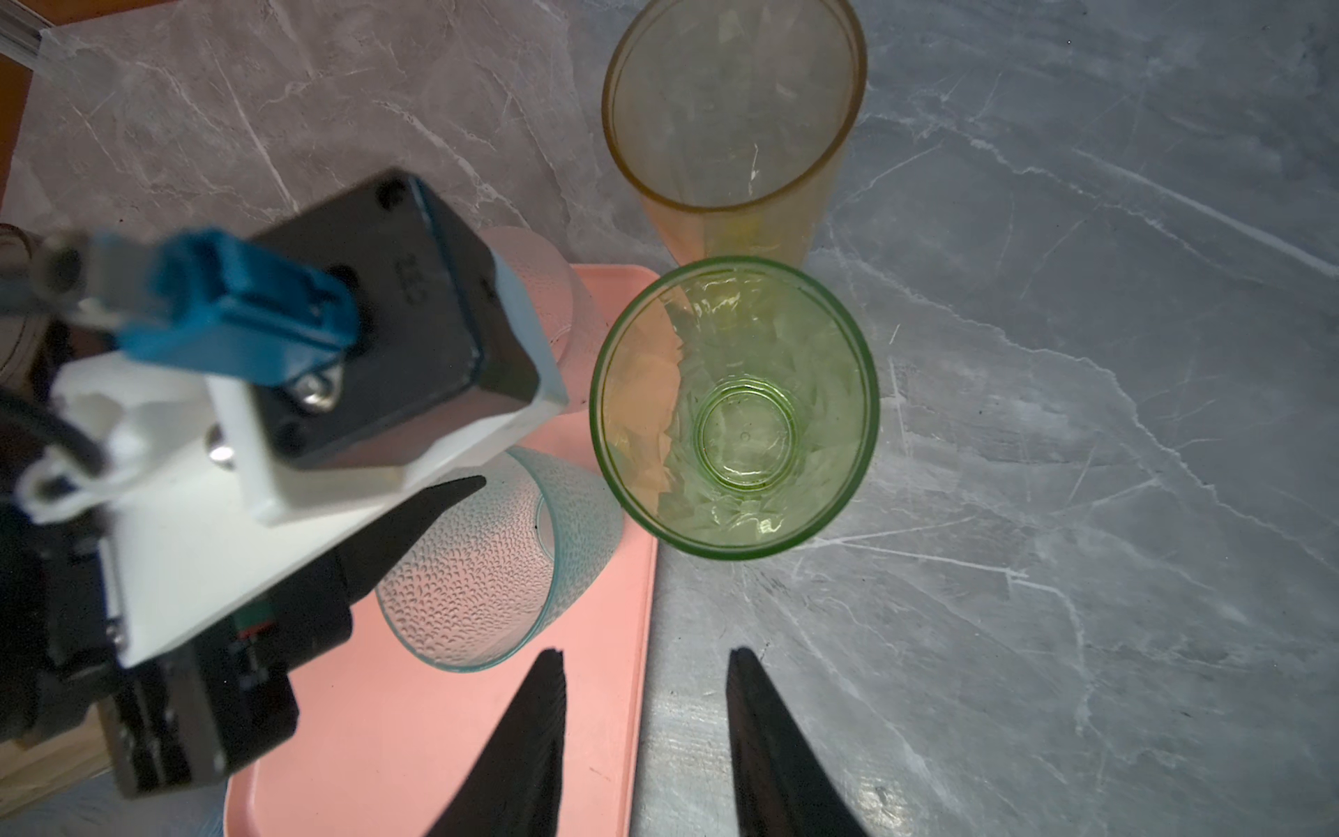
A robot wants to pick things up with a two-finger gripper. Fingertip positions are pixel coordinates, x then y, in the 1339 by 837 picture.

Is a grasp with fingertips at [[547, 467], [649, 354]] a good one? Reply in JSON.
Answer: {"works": false, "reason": "finger_hits_object"}

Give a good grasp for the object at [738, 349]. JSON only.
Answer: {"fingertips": [[770, 393], [870, 333]]}

